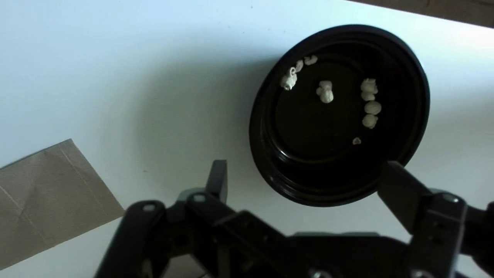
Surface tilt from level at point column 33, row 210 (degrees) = 1
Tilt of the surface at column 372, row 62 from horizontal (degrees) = 66
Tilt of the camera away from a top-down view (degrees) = 23
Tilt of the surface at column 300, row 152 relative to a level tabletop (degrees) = 1
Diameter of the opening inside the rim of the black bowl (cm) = 16.5
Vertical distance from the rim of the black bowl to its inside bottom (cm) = 5.1
